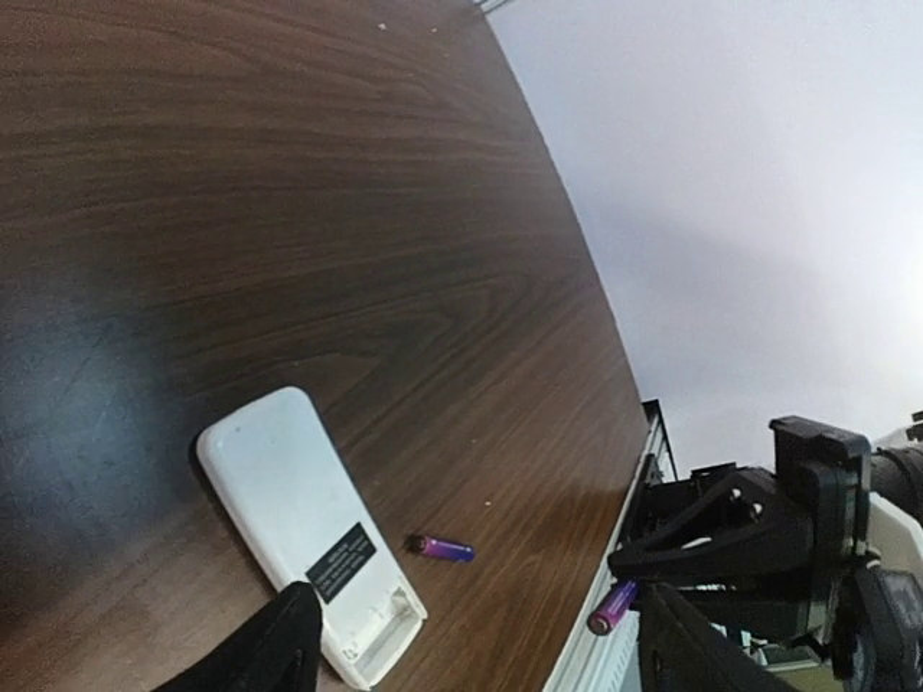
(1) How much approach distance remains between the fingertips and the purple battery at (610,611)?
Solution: 1.5 in.
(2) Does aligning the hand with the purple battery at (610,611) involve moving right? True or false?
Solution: True.
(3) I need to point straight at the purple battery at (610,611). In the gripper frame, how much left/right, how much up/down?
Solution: 1.9 in right, 2.2 in down.
